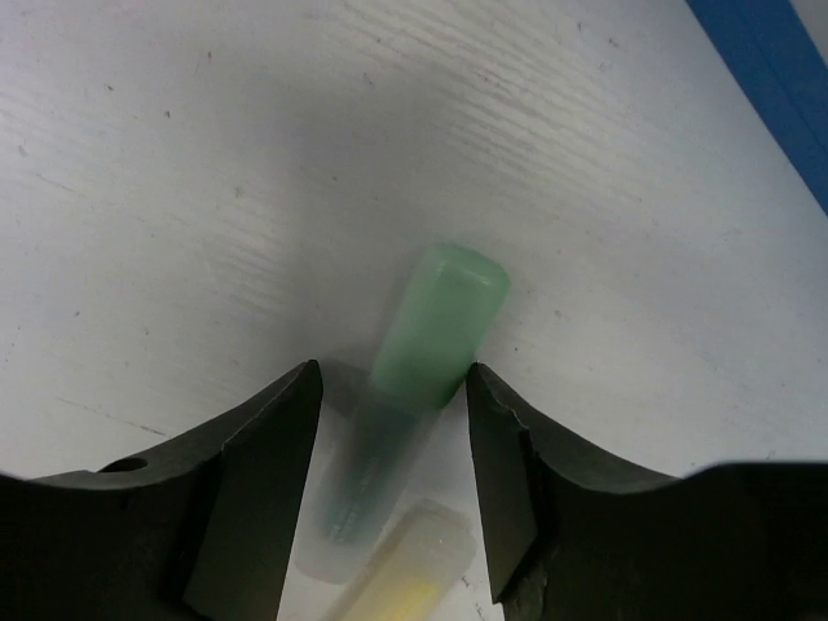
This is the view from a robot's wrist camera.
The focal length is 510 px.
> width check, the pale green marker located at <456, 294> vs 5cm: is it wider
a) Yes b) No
b) No
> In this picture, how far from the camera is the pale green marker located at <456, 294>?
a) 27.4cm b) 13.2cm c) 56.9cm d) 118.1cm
b) 13.2cm
